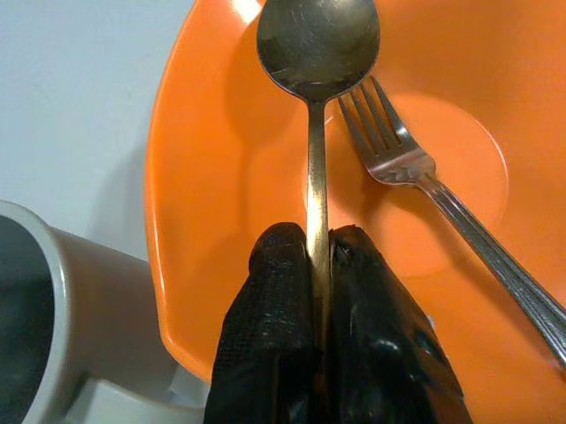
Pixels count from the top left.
Q: distance between the spot at pixel (289, 178) and the spot at pixel (370, 38), in meters? Just the number.
=> 0.067
What depth does the camera see the spot at pixel (289, 178) at, in meters? Just the number.
=> 0.162
How far back from the lens is the spot at pixel (387, 117), in meters? Just the number.
=> 0.155
camera to the spot at pixel (9, 165) distance pls
I need it in meters. Just the number.
=> 0.232
At what distance from the camera does the spot at pixel (259, 41) appear, in meters? Just the number.
=> 0.122
Please tell me the depth of the spot at pixel (72, 207) as seen from the camera. I need it in meters. Just the number.
=> 0.213
Find the distance between the spot at pixel (370, 38) and the camera. I need it in meters. Just the number.
=> 0.114
